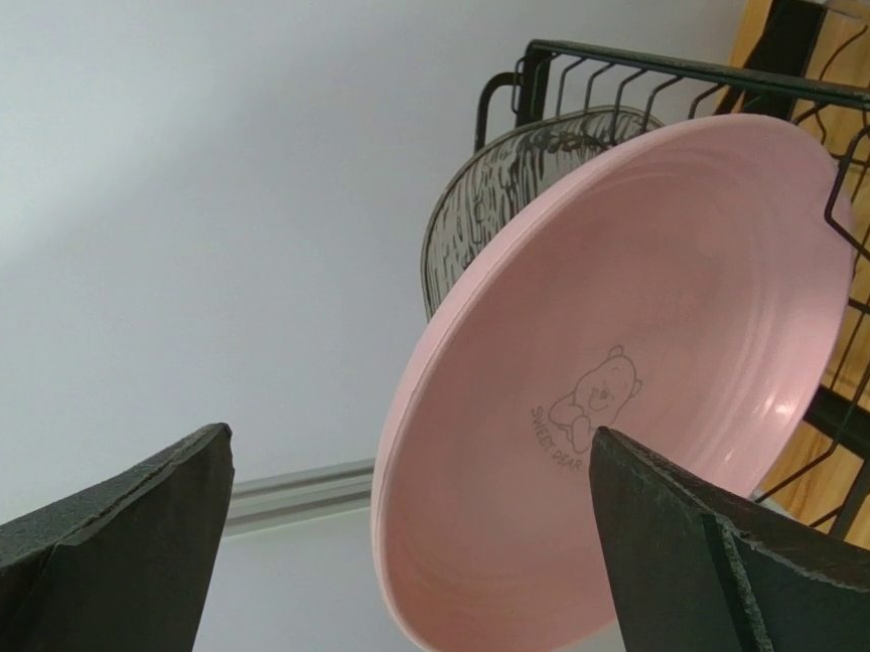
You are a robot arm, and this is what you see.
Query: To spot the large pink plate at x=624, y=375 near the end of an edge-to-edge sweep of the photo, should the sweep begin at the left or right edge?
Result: left
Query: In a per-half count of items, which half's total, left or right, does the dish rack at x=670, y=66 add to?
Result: right
